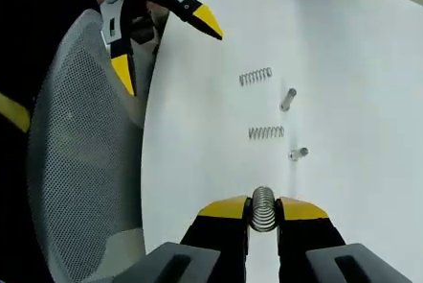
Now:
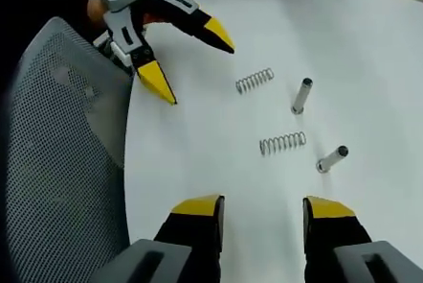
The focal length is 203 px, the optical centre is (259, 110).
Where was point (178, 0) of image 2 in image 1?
moved
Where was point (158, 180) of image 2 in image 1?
[168, 146]
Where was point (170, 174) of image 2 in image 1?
[178, 142]
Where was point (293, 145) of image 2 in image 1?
[273, 135]
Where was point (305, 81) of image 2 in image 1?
[291, 90]
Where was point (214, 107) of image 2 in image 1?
[219, 94]
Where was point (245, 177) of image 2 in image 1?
[233, 154]
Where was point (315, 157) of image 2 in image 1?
[289, 148]
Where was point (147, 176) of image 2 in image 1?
[160, 141]
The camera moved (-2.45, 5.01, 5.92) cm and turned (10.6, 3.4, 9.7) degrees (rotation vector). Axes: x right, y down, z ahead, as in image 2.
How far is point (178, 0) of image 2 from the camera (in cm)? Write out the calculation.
Same point in image 1: it moved, so can't triangulate
Estimated depth ≈ 20.6 cm
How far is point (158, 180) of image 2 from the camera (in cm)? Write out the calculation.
Same point in image 1: (168, 146)
Lens distortion: too large to triangulate
Estimated depth ≈ 20.6 cm
